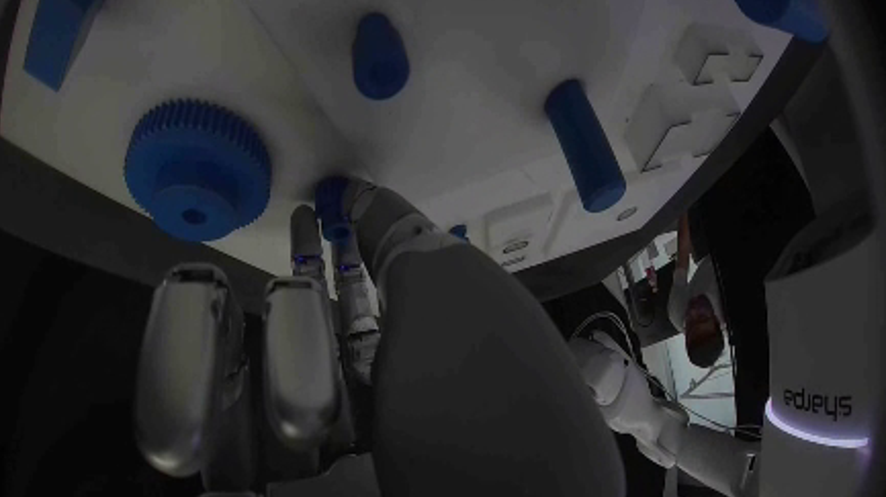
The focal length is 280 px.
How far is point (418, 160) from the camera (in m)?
0.109
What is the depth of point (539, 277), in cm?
39.5
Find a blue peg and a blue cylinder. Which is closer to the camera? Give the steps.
Blue peg: pixel (381, 54), depth ≈ 5.0 cm
Blue cylinder: pixel (582, 144), depth ≈ 7.7 cm
Depths: 5.0 < 7.7
Closer: blue peg
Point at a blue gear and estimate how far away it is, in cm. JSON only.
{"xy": [195, 168], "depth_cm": 7.4}
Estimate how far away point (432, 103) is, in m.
0.084
